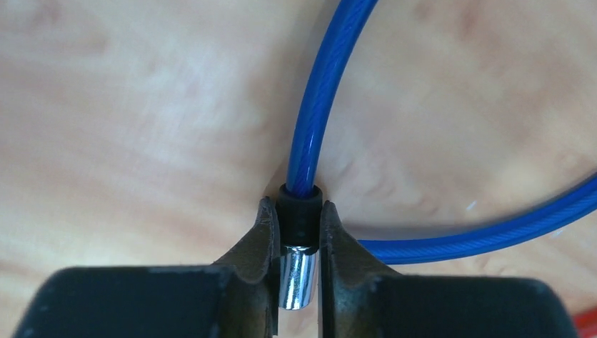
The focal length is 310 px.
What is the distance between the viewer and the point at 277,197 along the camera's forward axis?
0.151m

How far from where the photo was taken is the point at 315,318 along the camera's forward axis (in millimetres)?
187

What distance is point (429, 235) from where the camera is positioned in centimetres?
16.9

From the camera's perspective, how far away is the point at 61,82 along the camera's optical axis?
12.2 cm

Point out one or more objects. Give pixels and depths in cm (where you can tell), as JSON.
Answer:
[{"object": "blue cable", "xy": [311, 119]}, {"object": "chrome pin", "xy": [296, 280], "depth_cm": 13.9}]

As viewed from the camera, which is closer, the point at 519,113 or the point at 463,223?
the point at 519,113

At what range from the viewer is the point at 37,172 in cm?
13.6

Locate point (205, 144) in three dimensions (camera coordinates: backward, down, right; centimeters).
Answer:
(-13.7, -1.1, -4.1)

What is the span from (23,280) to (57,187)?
0.060 meters

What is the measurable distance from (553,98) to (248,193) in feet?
0.501

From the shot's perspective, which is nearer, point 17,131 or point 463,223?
point 17,131

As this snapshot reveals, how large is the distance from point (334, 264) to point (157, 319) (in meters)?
0.052

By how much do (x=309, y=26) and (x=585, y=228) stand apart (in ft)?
0.654

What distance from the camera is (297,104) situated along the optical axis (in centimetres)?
13.4

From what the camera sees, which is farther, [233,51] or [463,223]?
[463,223]

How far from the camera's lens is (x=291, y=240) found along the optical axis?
0.440 ft

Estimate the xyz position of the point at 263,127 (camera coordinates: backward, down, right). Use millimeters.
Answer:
(-137, -18, -15)

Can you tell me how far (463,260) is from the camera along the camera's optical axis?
0.179 metres
